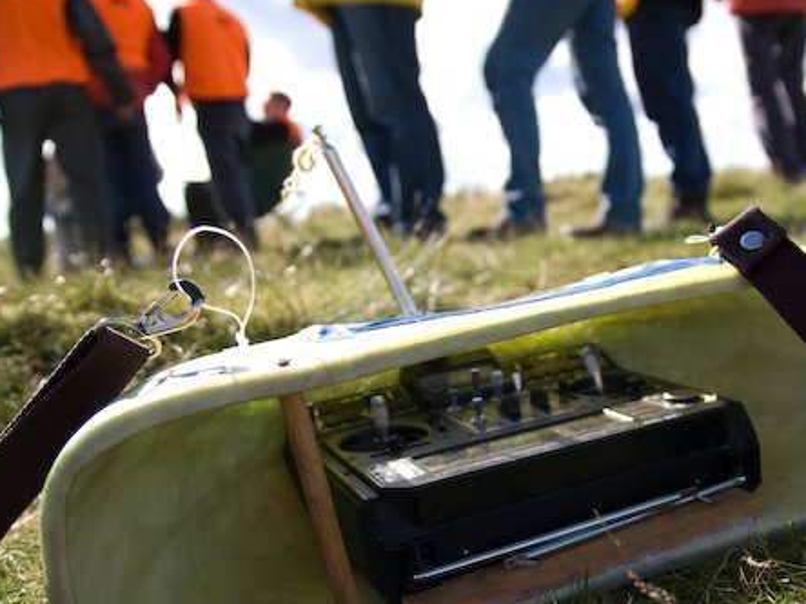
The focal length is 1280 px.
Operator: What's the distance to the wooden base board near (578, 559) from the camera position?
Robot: 67.1 cm
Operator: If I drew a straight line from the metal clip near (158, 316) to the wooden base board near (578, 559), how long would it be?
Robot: 24.7 cm
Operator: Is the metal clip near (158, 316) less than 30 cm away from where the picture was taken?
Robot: no
